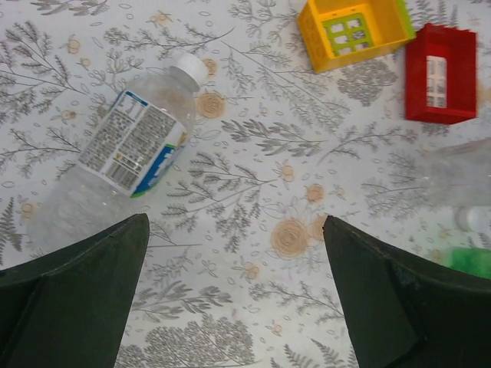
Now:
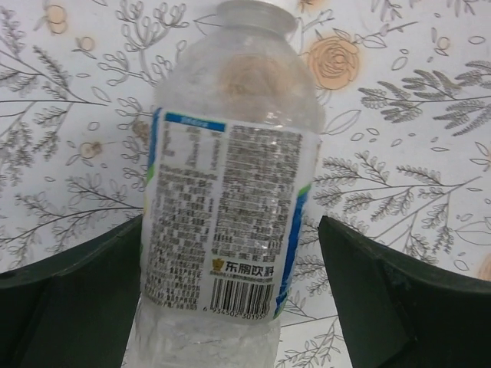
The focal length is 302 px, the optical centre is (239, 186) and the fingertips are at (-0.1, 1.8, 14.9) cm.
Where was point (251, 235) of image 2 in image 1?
[138, 150]
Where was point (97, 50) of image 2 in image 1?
[90, 66]
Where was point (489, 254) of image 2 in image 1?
[277, 224]
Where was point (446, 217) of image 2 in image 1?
[258, 198]
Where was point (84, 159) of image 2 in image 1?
[63, 119]
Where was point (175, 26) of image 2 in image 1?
[135, 67]
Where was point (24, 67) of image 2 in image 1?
[46, 63]
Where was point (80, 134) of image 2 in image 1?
[65, 105]
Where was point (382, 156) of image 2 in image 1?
[228, 157]
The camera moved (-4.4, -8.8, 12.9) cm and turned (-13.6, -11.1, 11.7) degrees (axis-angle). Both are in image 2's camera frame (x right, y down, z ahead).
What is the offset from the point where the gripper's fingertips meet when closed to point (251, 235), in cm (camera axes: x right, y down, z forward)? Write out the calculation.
Match in image 1: (138, 150)
Lens distortion: small
Without the rotation = (138, 150) rotated by (13.6, 11.1, -11.7) degrees = (184, 94)
Parallax in y = 94 - 235 = -141 px
Pixels from centre = 94 - 186 = -92 px
Depth = (focal length * move down - pixels from centre * move ahead) / parallax = (302 * (-8.8) - (-92) * 12.9) / (-141) = (-2657.6 - (-1186.8)) / (-141) = -1470.8 / (-141) = 10.4 cm
Right of the camera = (x - centre x) * depth / focal length = (251 - 239) * 10.4 / 302 = 0.4 cm
Down from the camera = (y - centre y) * depth / focal length = (235 - 186) * 10.4 / 302 = 1.7 cm
From the fingertips = (right, down, depth) - fingertips = (0.4, 1.7, 10.4) - (-0.1, 1.8, 14.9) = (0.5, -0.1, -4.5) cm
Between the fingers? no
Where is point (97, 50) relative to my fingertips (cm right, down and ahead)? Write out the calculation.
Match in image 1: (90, 66)
Lens distortion: small
Without the rotation = (90, 66) rotated by (13.6, 11.1, -11.7) degrees = (116, 18)
Parallax in y = 18 - 50 = -32 px
Pixels from centre = 18 - 186 = -168 px
Depth = (focal length * move down - pixels from centre * move ahead) / parallax = (302 * (-8.8) - (-168) * 12.9) / (-32) = (-2657.6 - (-2167.2)) / (-32) = -490.4 / (-32) = 15.3 cm
Right of the camera: about -7.3 cm
Down from the camera: about -7.0 cm
From the fingertips = (right, down, depth) - fingertips = (-7.3, -7.0, 15.3) - (-0.1, 1.8, 14.9) = (-7.2, -8.8, 0.4) cm
Between the fingers? no
